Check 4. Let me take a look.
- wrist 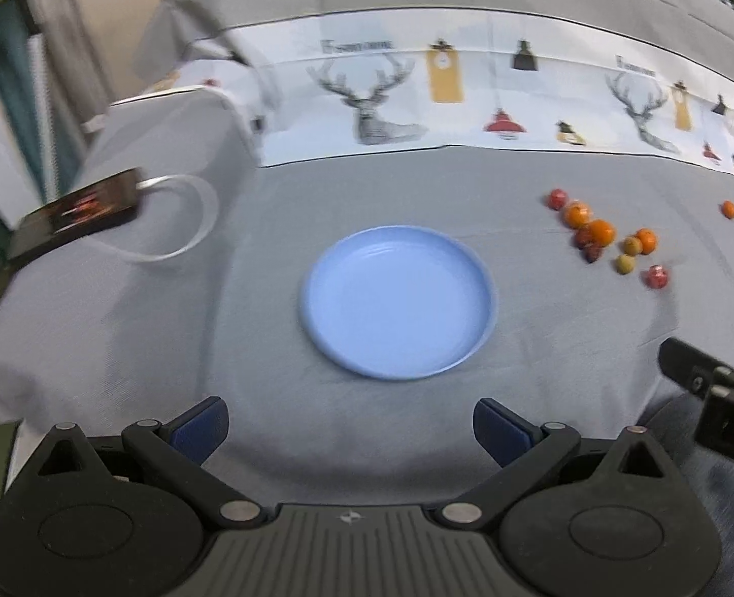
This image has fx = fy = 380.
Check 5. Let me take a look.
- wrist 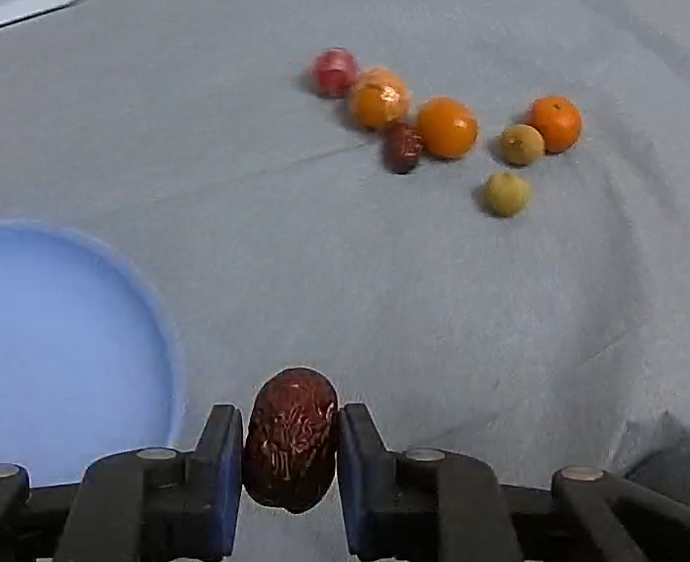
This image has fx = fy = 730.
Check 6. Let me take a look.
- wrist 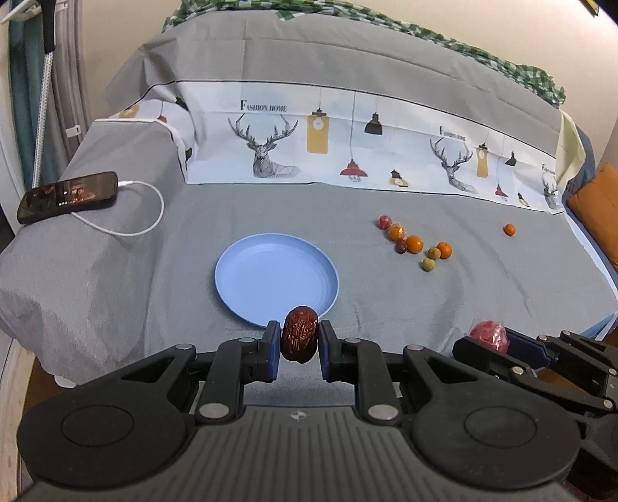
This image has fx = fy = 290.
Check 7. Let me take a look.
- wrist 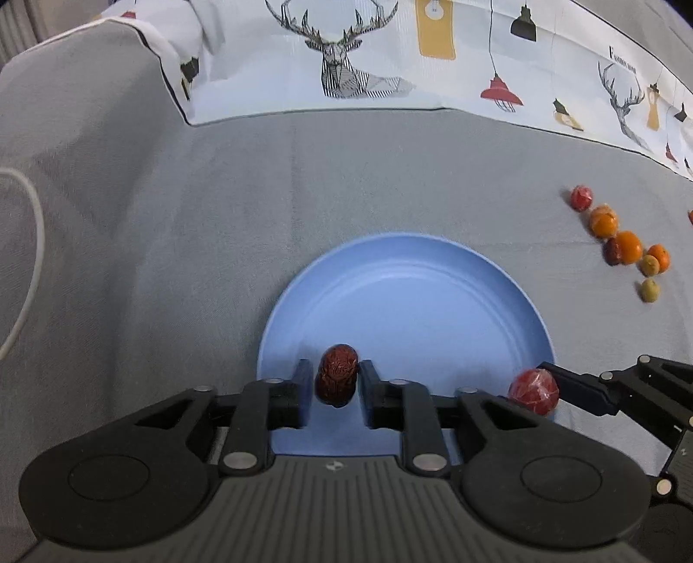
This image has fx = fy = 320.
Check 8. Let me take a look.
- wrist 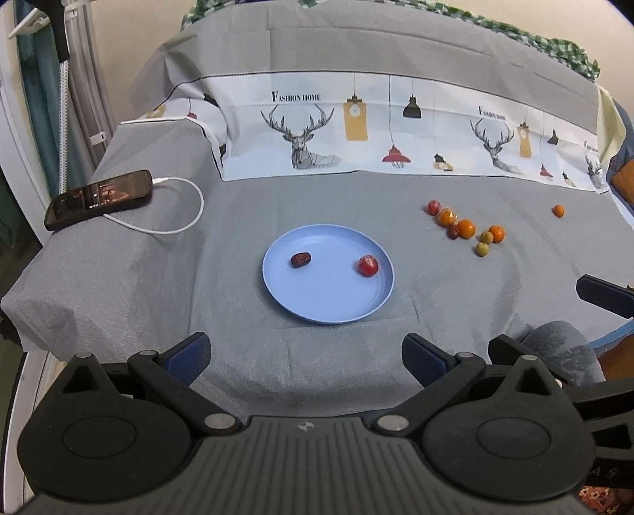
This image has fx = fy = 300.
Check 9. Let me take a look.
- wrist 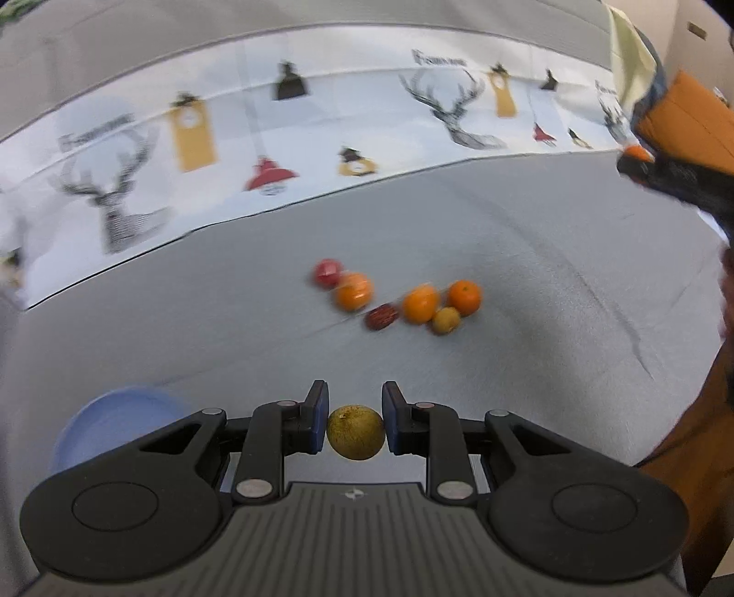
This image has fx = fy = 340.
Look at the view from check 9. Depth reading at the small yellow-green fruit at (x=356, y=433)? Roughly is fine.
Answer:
12 cm
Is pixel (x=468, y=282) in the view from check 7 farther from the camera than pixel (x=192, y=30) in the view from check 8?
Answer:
no
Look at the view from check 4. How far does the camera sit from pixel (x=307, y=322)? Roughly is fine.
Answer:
37 cm
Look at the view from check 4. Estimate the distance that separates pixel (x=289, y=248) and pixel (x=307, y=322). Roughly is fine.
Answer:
14 cm
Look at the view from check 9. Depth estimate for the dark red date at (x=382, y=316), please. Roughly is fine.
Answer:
34 cm
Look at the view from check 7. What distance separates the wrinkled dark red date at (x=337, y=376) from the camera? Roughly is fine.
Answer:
14 cm
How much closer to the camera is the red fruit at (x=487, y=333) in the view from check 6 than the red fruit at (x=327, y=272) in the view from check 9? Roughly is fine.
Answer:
21 cm
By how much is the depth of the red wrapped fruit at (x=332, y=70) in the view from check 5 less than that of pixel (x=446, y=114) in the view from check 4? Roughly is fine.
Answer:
18 cm
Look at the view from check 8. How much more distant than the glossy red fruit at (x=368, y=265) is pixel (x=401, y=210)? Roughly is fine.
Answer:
14 cm
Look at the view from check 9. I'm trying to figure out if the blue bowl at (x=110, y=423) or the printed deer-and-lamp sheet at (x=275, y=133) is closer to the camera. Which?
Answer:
the blue bowl
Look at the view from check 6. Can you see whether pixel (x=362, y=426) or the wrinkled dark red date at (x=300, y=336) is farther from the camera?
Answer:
the wrinkled dark red date at (x=300, y=336)
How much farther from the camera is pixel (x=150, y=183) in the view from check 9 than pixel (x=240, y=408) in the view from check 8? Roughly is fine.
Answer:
9 cm
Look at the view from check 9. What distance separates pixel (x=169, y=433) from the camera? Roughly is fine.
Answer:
8 cm
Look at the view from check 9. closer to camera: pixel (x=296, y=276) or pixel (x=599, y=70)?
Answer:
pixel (x=296, y=276)
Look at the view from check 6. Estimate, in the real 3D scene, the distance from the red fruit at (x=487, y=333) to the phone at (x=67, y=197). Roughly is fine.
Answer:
48 cm
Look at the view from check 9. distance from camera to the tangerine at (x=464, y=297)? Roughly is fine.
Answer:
34 cm
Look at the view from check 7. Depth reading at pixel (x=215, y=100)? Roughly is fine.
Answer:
34 cm
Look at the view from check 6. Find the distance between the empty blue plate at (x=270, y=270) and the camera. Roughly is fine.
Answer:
48 cm
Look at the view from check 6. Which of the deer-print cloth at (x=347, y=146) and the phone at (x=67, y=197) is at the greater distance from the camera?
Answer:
the deer-print cloth
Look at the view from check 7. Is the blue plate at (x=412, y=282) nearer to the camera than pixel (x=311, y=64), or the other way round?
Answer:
the blue plate at (x=412, y=282)
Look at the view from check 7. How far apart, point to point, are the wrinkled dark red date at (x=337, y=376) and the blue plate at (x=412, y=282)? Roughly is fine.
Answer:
11 cm
